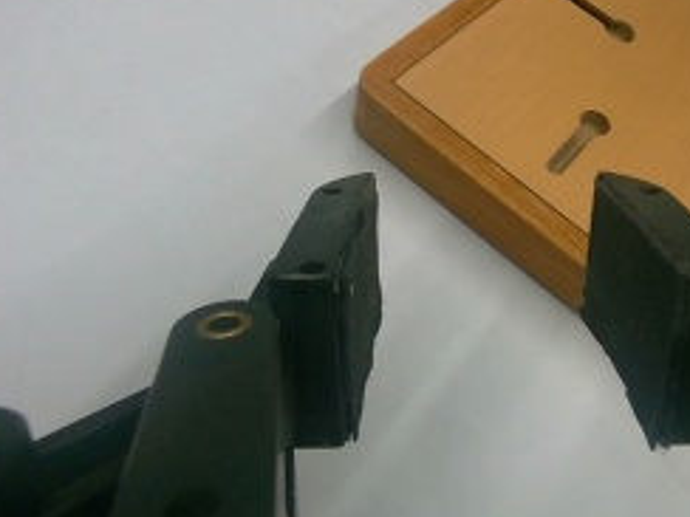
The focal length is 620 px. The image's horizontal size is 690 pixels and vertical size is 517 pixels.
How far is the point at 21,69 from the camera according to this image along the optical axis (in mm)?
189

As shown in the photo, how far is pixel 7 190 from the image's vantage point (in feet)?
0.56

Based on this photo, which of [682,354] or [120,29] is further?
[120,29]

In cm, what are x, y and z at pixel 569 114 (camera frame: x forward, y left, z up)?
(17.7, -6.8, 4.4)

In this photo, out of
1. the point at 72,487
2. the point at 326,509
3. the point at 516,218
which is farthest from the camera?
the point at 516,218

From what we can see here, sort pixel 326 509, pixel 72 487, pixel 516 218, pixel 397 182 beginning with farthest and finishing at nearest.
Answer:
pixel 397 182 → pixel 516 218 → pixel 326 509 → pixel 72 487

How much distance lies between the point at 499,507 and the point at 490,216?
0.249ft

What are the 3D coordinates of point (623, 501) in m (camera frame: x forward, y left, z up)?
(0.146, -0.070, -0.062)

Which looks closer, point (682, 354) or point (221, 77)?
point (682, 354)

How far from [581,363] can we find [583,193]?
1.87 inches

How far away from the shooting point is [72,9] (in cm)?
20.1

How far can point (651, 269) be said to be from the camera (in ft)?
0.26

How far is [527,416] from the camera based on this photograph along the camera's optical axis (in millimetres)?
154

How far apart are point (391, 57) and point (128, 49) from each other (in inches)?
3.12

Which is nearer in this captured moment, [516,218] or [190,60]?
[516,218]

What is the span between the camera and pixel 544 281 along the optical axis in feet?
0.55

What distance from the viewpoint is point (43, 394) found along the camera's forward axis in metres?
0.15

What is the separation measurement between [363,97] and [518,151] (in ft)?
0.15

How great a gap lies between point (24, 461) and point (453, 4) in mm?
175

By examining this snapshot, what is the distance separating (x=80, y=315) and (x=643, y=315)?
0.420 ft

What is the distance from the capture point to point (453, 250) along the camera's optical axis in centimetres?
17.5

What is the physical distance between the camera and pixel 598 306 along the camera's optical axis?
0.327 ft

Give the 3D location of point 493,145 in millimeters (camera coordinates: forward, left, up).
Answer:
(169, -42, 32)
